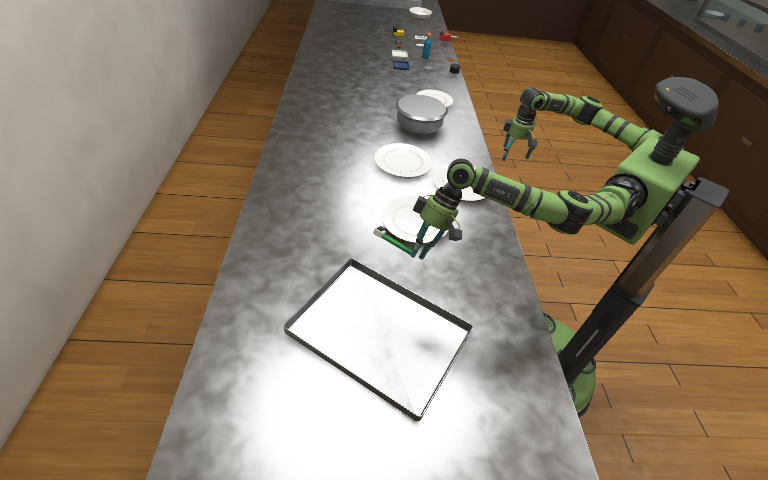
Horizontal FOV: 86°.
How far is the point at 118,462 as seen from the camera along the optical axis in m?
1.724

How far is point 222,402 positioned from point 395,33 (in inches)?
106.80

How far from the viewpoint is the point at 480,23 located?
579.4 cm

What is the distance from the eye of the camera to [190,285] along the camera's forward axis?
7.827 ft

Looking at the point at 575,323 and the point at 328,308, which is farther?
the point at 575,323

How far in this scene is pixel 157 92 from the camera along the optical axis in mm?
2849

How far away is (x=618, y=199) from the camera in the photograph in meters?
1.105

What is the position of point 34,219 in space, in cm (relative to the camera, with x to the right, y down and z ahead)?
(-153.6, -9.0, 182.1)

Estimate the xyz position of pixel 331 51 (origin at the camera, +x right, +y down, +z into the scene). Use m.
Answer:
(-0.336, -1.206, 2.652)

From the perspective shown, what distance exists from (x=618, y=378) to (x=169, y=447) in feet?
7.164

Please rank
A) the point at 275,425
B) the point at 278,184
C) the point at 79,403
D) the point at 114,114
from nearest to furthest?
the point at 275,425 → the point at 278,184 → the point at 79,403 → the point at 114,114

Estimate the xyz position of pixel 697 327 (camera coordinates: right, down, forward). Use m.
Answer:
(1.910, 0.533, 2.525)

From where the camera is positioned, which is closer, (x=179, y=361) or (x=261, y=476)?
(x=261, y=476)

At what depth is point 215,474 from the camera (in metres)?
0.921

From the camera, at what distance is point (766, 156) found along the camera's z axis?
305.8cm

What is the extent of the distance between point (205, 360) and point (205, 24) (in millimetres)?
3523

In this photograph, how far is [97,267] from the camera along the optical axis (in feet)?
7.528

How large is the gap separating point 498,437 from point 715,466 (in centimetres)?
166.3

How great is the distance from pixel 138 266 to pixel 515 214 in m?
2.557

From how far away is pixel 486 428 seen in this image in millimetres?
1050

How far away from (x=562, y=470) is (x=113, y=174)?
2604mm

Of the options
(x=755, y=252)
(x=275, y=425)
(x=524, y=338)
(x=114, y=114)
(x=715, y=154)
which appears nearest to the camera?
(x=275, y=425)

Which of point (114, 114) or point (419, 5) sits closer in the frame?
point (114, 114)
